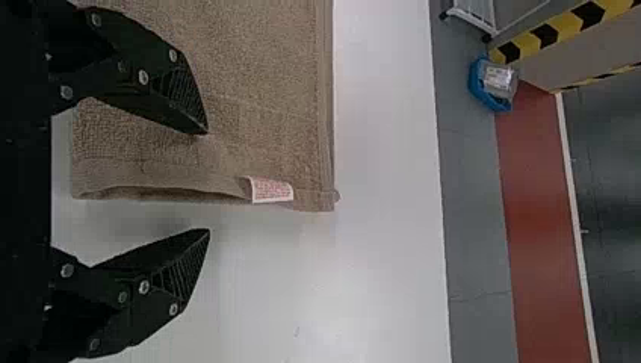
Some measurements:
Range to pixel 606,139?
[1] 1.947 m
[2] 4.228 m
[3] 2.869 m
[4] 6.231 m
3
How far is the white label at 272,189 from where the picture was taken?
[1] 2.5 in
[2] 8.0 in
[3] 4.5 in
2
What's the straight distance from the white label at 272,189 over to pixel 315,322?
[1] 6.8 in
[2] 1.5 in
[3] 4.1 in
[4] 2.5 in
3
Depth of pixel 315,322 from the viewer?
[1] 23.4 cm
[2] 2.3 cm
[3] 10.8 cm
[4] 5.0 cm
1
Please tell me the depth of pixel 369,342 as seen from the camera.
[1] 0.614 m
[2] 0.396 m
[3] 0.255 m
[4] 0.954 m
3
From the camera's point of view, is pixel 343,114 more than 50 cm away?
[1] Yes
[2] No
2
